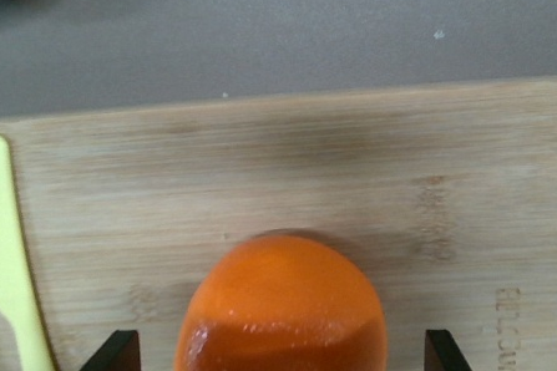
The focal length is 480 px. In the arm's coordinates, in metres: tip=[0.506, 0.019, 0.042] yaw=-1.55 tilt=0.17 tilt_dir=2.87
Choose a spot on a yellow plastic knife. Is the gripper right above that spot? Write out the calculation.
Yellow plastic knife: at (9, 259)
Where the gripper would land: (283, 340)
Gap right in the picture ≈ -0.118 m
Gap up in the picture ≈ 0.013 m
Picture right, in the arm's axes = (cos(yaw), sin(yaw)) = (cos(-1.55), sin(-1.55)) = (0.021, -1.000)
Picture up, in the arm's axes = (-sin(yaw), cos(yaw)) = (1.000, 0.021)
Move = gap right × picture right + gap up × picture up = -0.118 × (0.021, -1.000) + 0.013 × (1.000, 0.021) = (0.011, 0.118) m
Goal = tip + move = (0.506, 0.019) + (0.011, 0.118) = (0.517, 0.137) m
Distance to move = √(0.011² + 0.118²) = 0.119 m
Lined up (within 0.02 m)? 0.119 ≥ 0.02, so no
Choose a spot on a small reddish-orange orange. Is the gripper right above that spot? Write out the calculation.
Small reddish-orange orange: at (283, 340)
Where the gripper would land: (283, 340)
Gap right in the picture ≈ 0.001 m
Gap up in the picture ≈ 0.008 m
Picture right, in the arm's axes = (cos(yaw), sin(yaw)) = (cos(-1.55), sin(-1.55)) = (0.021, -1.000)
Picture up, in the arm's axes = (-sin(yaw), cos(yaw)) = (1.000, 0.021)
Move = gap right × picture right + gap up × picture up = 0.001 × (0.021, -1.000) + 0.008 × (1.000, 0.021) = (0.008, -0.001) m
Goal = tip + move = (0.506, 0.019) + (0.008, -0.001) = (0.514, 0.018) m
Distance to move = √(0.008² + (-0.001)²) = 0.008 m
Lined up (within 0.02 m)? 0.008 < 0.02, so yes
